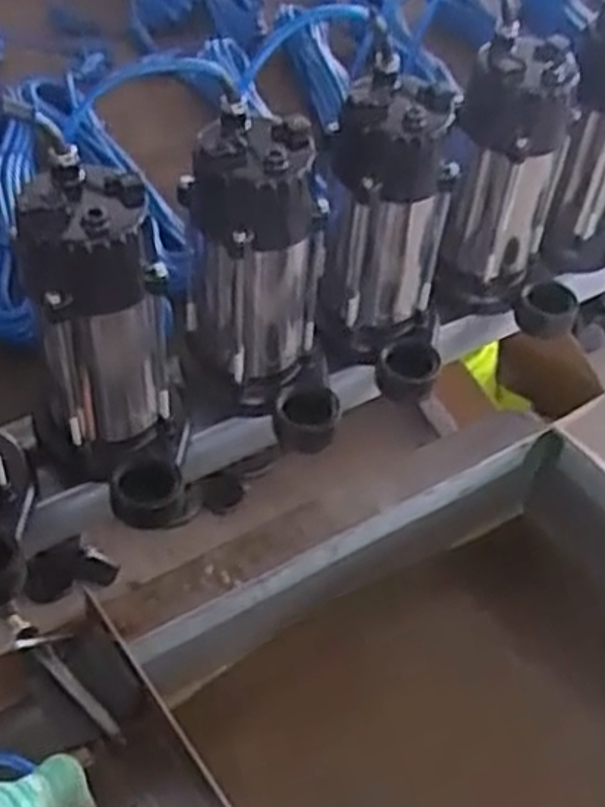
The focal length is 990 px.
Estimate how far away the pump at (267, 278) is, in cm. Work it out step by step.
Edges: (251, 112), (273, 444)
Actual size ~ 26.2 cm
Apparent size = sqrt((273 - 251)**2 + (444 - 112)**2) = 333 px
Distance = focal length * actual size / apparent size = 990 * 26.2 / 333 = 77.9 cm
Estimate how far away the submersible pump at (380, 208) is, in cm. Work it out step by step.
Edges: (381, 22), (342, 363)
Actual size ~ 28.7 cm
Apparent size = sqrt((381 - 342)**2 + (363 - 22)**2) = 343 px
Distance = focal length * actual size / apparent size = 990 * 28.7 / 343 = 82.8 cm
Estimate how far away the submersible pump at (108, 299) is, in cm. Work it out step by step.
Edges: (60, 147), (113, 494)
Actual size ~ 25.6 cm
Apparent size = sqrt((113 - 60)**2 + (494 - 147)**2) = 351 px
Distance = focal length * actual size / apparent size = 990 * 25.6 / 351 = 72.2 cm
